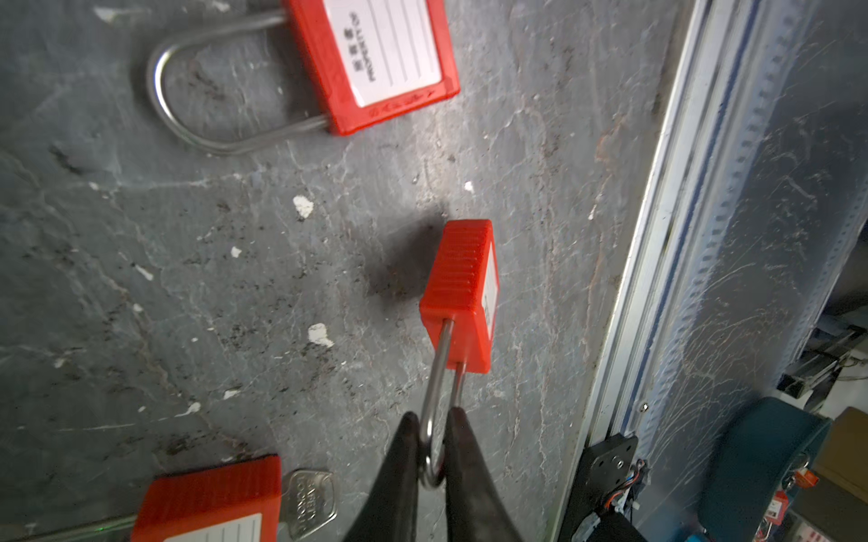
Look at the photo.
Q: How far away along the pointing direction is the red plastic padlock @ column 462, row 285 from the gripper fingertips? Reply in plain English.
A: Counting only the direction the gripper points, the red plastic padlock @ column 462, row 285 is ahead of the jaw tips by 2.6 centimetres.
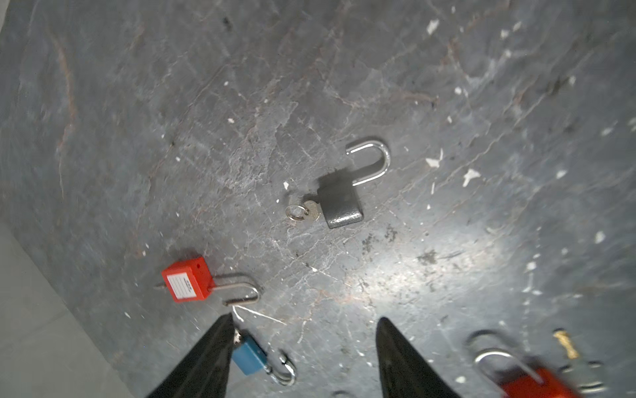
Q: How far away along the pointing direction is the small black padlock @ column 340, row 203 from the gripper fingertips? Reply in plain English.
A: Counting only the direction the gripper points, the small black padlock @ column 340, row 203 is ahead of the jaw tips by 8.6 centimetres.
